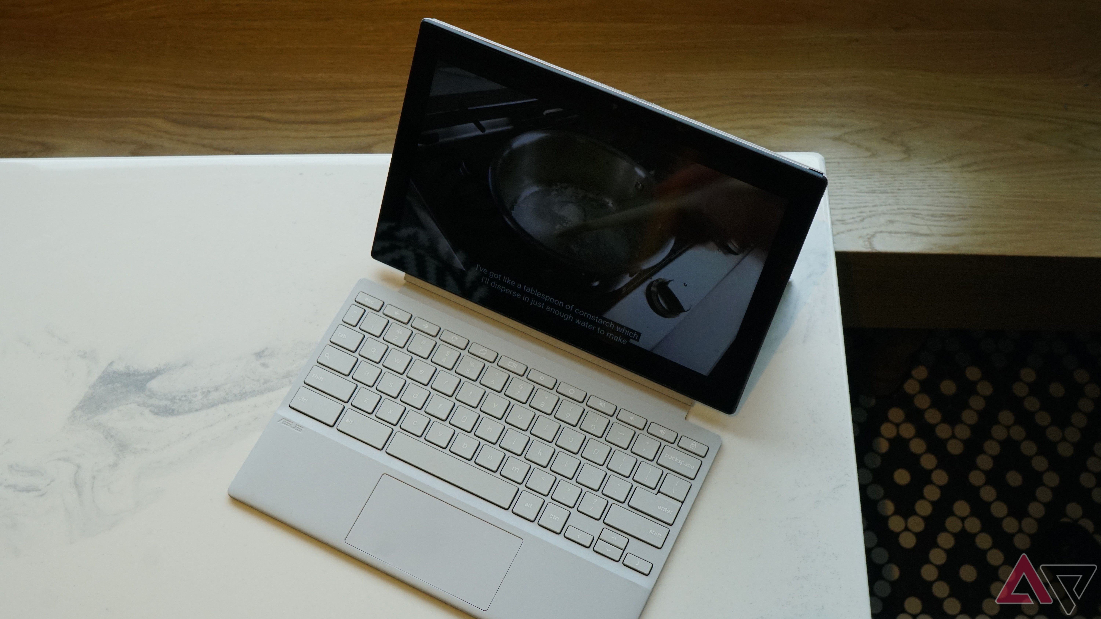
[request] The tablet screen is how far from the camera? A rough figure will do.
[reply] The tablet screen sits about 611 millimeters away.
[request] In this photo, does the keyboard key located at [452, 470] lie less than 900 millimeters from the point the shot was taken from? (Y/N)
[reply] Y
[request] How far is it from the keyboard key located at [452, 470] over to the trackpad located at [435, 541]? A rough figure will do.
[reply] approx 45 millimeters
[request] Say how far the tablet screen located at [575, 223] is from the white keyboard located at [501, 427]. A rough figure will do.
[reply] Straight line: 140 millimeters.
